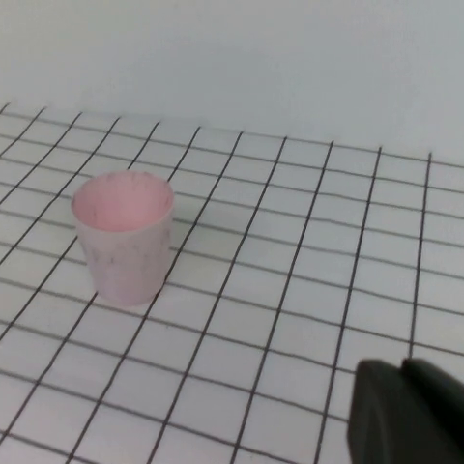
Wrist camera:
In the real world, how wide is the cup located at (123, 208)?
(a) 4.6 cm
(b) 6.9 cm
b
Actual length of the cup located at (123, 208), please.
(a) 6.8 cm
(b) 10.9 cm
b
